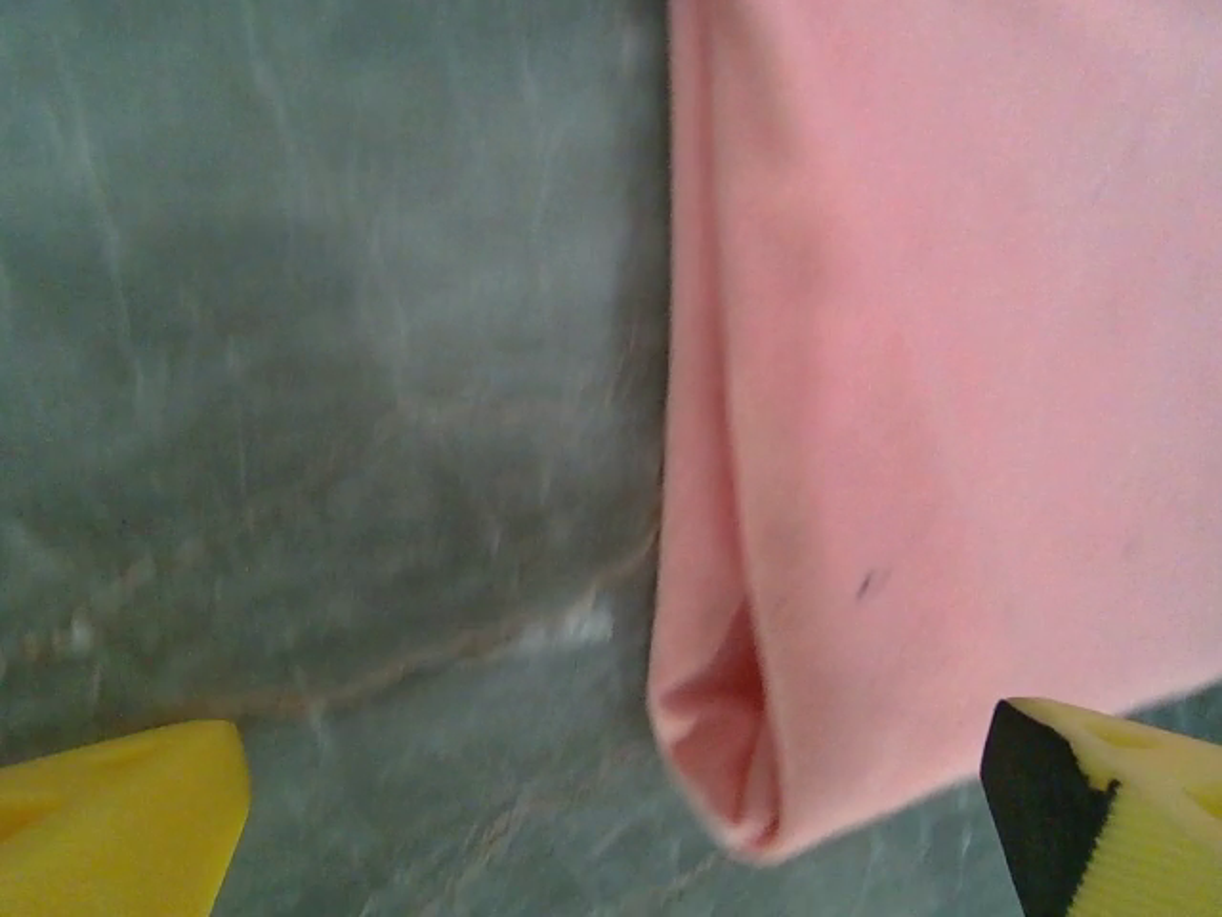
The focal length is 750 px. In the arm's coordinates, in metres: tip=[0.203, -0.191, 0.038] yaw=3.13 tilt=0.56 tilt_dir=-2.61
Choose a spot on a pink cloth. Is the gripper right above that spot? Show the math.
Pink cloth: at (944, 438)
Where the gripper would land: (529, 656)
Offset right in the image ≈ 0.076 m
Offset up in the image ≈ 0.029 m
Image right, in the arm's axes = (cos(yaw), sin(yaw)) = (cos(3.13), sin(3.13)) = (-1.000, 0.012)
Image up, in the arm's axes = (-sin(yaw), cos(yaw)) = (-0.012, -1.000)
Move = offset right × image right + offset up × image up = 0.076 × (-1.000, 0.012) + 0.029 × (-0.012, -1.000) = (-0.076, -0.028) m
New position = tip + move = (0.203, -0.191) + (-0.076, -0.028) = (0.127, -0.219) m
Distance to move = √((-0.076)² + (-0.028)²) = 0.081 m
Lined up (within 0.02 m)? 0.081 ≥ 0.02, so no
